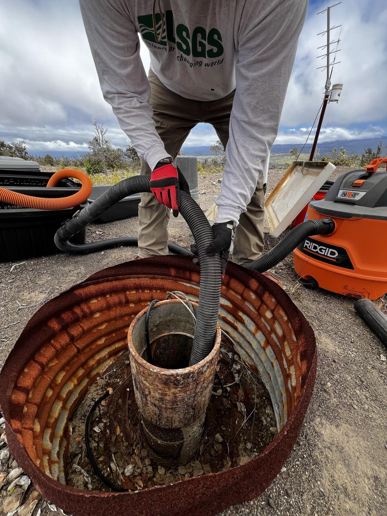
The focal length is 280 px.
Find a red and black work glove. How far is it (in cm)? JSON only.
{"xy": [168, 184], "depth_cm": 90.3}
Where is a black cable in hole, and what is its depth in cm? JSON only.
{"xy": [89, 451], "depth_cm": 94.0}
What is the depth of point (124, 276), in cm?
110.7
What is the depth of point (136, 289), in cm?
115.0
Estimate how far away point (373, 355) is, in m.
1.207
